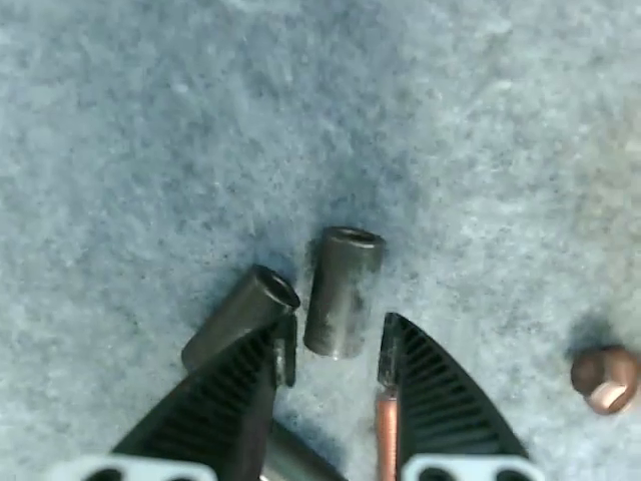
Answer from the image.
The spot at pixel 339,440 is less than 10 in from camera, true?
Yes.
Quick one: depth of the spot at pixel 550,381?
Approximately 5.7 in.
Does the spot at pixel 514,95 fall at a range of less than 2 in from the camera?
No.
